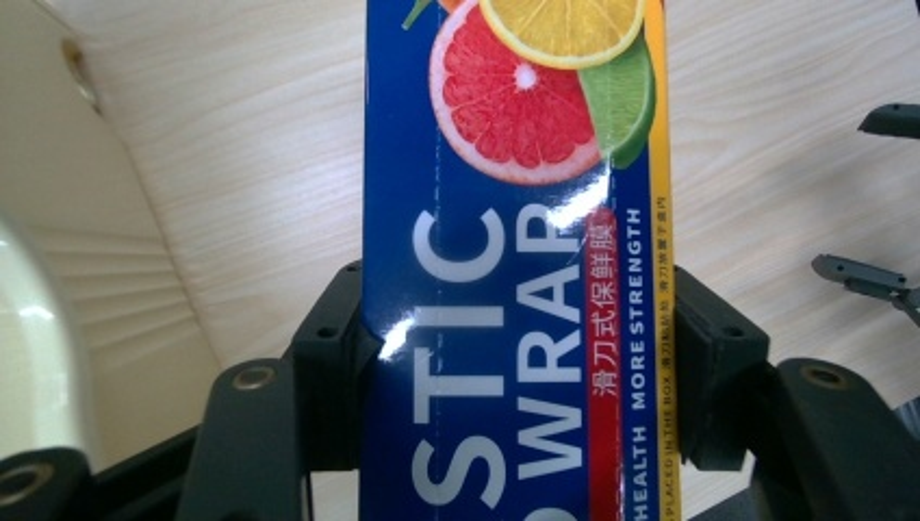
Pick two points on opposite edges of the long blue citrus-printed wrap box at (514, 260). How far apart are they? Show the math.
Physical size ≈ 5.2 cm
Edge pixels: (365, 260), (671, 260)
Apparent size = 671 − 365 = 306 px
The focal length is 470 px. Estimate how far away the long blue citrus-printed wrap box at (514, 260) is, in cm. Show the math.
Distance from the camera = focal length × physical size ÷ apparent size = 470 × 5.2 ÷ 306 = 8.0 cm
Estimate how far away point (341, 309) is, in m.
0.080
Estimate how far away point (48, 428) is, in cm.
12.8
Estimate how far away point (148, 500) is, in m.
0.061
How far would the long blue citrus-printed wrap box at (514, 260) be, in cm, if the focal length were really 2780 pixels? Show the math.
Distance from the camera = focal length × physical size ÷ apparent size = 2780 × 5.2 ÷ 306 = 47.2 cm
